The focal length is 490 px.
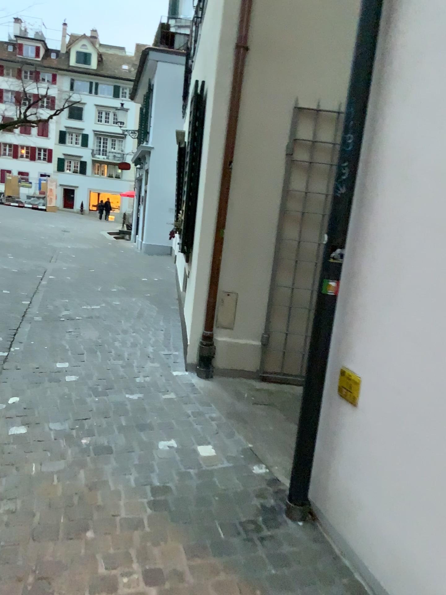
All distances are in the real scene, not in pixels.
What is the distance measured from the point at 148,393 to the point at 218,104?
84.3 inches

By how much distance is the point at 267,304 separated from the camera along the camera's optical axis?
3916mm

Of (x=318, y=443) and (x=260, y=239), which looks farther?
(x=260, y=239)

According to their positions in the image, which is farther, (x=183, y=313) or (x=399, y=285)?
(x=183, y=313)

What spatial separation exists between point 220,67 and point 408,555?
3237mm

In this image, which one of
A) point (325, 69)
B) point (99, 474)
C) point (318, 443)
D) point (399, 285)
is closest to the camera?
point (399, 285)

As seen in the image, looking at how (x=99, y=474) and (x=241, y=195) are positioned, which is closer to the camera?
(x=99, y=474)

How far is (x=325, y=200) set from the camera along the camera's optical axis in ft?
12.2

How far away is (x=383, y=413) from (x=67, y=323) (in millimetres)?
3847

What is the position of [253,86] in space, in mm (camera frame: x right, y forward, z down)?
(230, 3643, -1517)

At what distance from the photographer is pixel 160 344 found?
4.61 metres

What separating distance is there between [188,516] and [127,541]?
30cm

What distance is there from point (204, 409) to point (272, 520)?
1217 mm

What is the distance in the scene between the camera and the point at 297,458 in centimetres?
215

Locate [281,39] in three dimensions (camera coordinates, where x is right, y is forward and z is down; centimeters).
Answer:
(43, 356, -182)

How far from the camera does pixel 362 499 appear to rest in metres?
1.87

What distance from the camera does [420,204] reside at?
1.65 meters

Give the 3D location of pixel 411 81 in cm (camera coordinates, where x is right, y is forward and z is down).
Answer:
(67, 174, -74)

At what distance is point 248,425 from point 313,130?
2.19 metres

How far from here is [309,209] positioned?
3.78 metres

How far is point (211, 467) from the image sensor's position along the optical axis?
2.54 m

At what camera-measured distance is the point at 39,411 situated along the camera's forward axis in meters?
3.02

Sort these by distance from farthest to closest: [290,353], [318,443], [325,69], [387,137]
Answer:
[290,353], [325,69], [318,443], [387,137]
